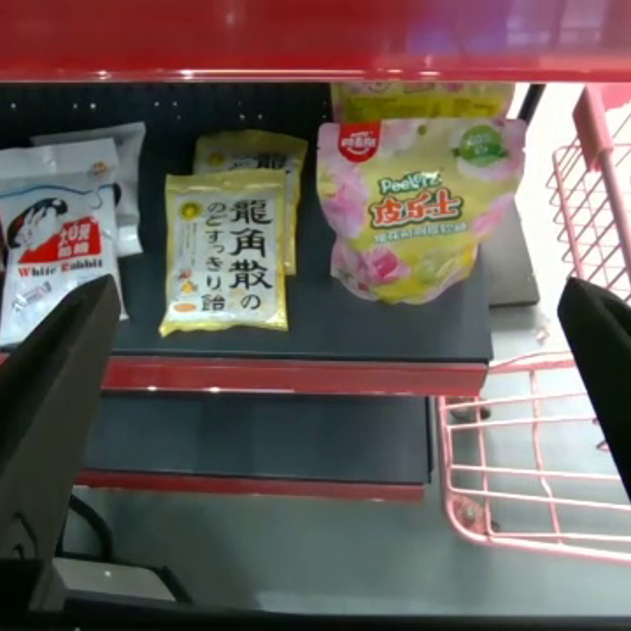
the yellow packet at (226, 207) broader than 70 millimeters Yes
